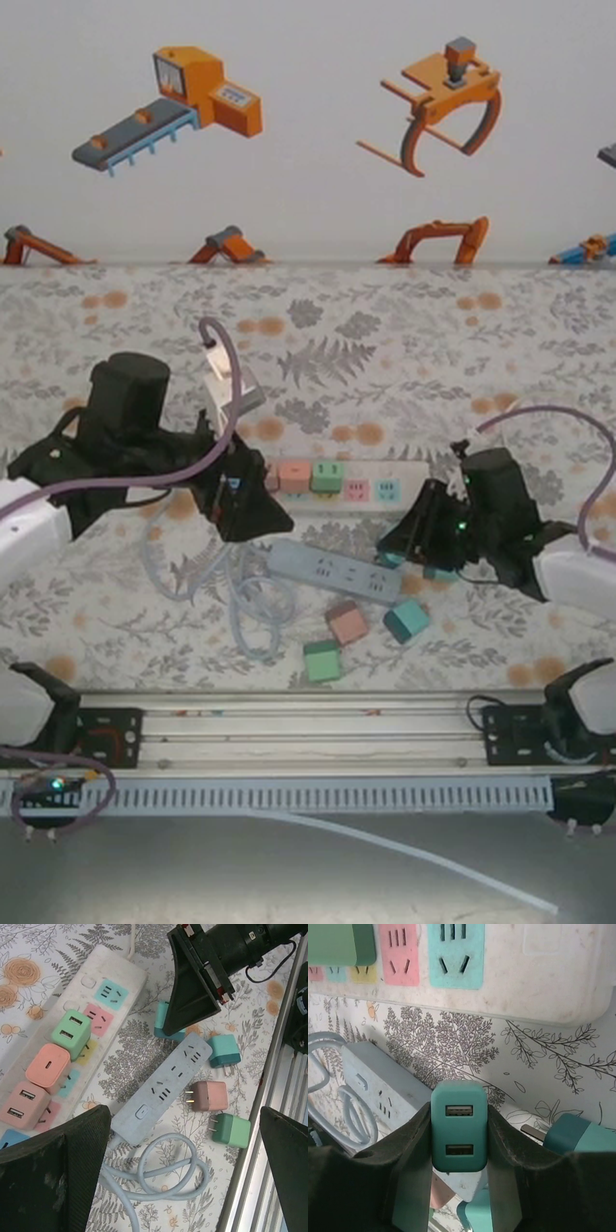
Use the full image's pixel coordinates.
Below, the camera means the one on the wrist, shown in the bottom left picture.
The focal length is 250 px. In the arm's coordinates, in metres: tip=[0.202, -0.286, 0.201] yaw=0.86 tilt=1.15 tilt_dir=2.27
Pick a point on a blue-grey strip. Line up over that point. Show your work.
Blue-grey strip: pixel (165, 1085)
Where the gripper would land: (138, 1127)
Error right in the picture ≈ 0.033 m
Error up in the picture ≈ 0.055 m
Picture right, in the arm's axes = (cos(yaw), sin(yaw)) = (cos(0.86), sin(0.86)) = (0.652, 0.758)
Picture up, in the arm's axes = (-sin(yaw), cos(yaw)) = (-0.758, 0.652)
Move = error right · picture right + error up · picture up = 0.033 · (0.652, 0.758) + 0.055 · (-0.758, 0.652) = (-0.020, 0.061) m
New position = tip + move = (0.202, -0.286) + (-0.020, 0.061) = (0.182, -0.225) m
Distance to move = √((-0.020)² + 0.061²) = 0.064 m
Lined up already (within 0.02 m)? 0.064 ≥ 0.02, so no
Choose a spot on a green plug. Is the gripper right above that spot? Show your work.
Green plug: pixel (72, 1033)
Where the gripper would land: (138, 1127)
Error right in the picture ≈ -0.079 m
Error up in the picture ≈ 0.087 m
Picture right, in the arm's axes = (cos(yaw), sin(yaw)) = (cos(0.86), sin(0.86)) = (0.652, 0.758)
Picture up, in the arm's axes = (-sin(yaw), cos(yaw)) = (-0.758, 0.652)
Move = error right · picture right + error up · picture up = -0.079 · (0.652, 0.758) + 0.087 · (-0.758, 0.652) = (-0.117, -0.003) m
New position = tip + move = (0.202, -0.286) + (-0.117, -0.003) = (0.085, -0.289) m
Distance to move = √((-0.117)² + (-0.003)²) = 0.117 m
Lined up (within 0.02 m)? 0.117 ≥ 0.02, so no
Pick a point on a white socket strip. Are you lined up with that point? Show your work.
White socket strip: pixel (116, 963)
Where the gripper would land: (138, 1127)
Error right in the picture ≈ -0.041 m
Error up in the picture ≈ 0.215 m
Picture right, in the arm's axes = (cos(yaw), sin(yaw)) = (cos(0.86), sin(0.86)) = (0.652, 0.758)
Picture up, in the arm's axes = (-sin(yaw), cos(yaw)) = (-0.758, 0.652)
Move = error right · picture right + error up · picture up = -0.041 · (0.652, 0.758) + 0.215 · (-0.758, 0.652) = (-0.190, 0.109) m
New position = tip + move = (0.202, -0.286) + (-0.190, 0.109) = (0.012, -0.177) m
Distance to move = √((-0.190)² + 0.109²) = 0.219 m
Lined up (within 0.02 m)? 0.219 ≥ 0.02, so no
